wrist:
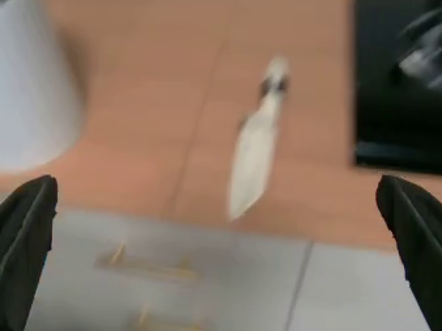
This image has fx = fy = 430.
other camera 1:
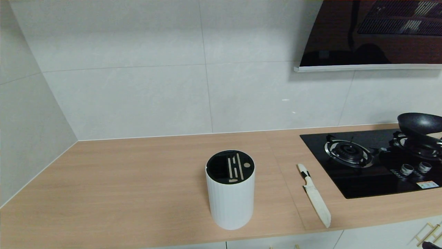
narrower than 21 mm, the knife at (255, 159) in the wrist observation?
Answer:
no
